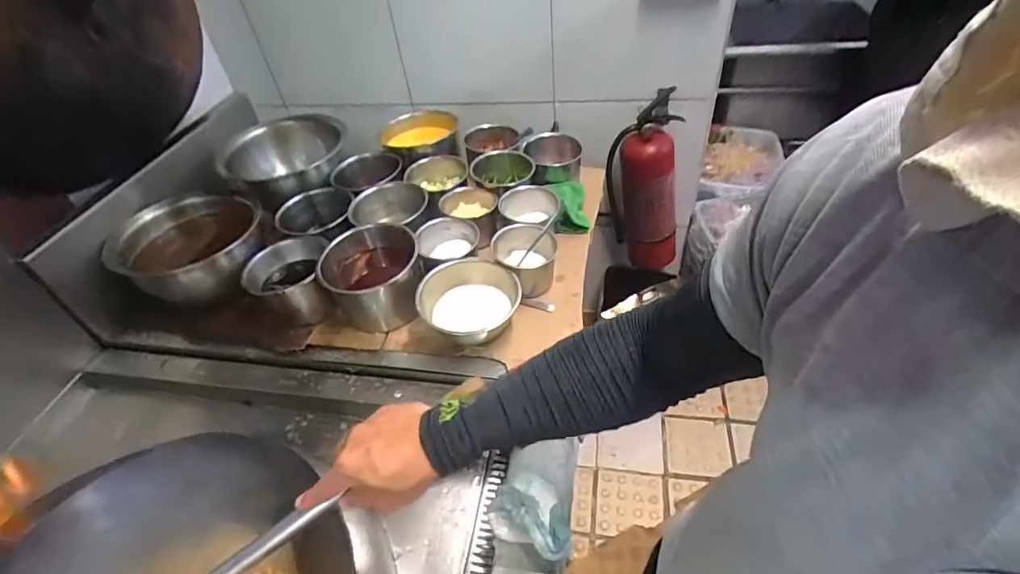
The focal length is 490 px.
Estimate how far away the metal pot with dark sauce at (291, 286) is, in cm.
88.3
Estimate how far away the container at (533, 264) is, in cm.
87.9
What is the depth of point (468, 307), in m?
0.776
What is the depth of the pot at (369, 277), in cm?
87.2
